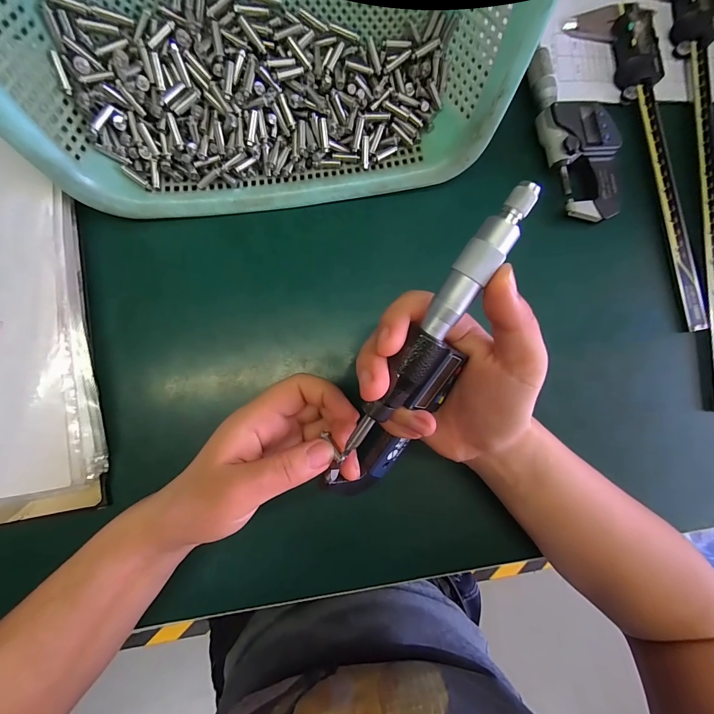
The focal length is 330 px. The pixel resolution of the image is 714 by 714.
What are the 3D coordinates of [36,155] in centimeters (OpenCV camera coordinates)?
(-18.8, -11.9, 19.3)

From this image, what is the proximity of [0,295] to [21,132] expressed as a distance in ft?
0.333

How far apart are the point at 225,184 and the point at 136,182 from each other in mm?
60

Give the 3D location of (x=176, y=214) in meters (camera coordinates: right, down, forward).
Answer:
(-0.135, -0.107, 0.245)

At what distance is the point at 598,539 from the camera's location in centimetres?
19.7

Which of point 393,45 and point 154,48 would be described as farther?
point 393,45

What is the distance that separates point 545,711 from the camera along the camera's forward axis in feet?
2.442

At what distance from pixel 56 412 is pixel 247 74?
0.826ft

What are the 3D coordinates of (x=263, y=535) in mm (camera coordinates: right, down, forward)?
(-66, 126, 232)

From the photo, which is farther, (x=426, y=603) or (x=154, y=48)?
(x=426, y=603)

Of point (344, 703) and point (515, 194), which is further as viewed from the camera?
point (344, 703)

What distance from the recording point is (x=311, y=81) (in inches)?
8.89

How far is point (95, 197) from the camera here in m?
0.222

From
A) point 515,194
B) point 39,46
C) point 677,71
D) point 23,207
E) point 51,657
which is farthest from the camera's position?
point 677,71

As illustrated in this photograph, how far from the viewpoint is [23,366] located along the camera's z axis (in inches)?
8.32

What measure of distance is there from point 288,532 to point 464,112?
0.324 metres

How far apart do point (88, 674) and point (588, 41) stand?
574mm

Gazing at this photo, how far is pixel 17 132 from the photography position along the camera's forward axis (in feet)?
0.599

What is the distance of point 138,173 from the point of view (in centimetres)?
23.6

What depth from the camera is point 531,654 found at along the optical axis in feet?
2.601

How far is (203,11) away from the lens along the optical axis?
0.673 feet

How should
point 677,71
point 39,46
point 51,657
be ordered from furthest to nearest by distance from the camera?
point 677,71
point 39,46
point 51,657

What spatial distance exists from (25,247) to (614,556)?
420mm
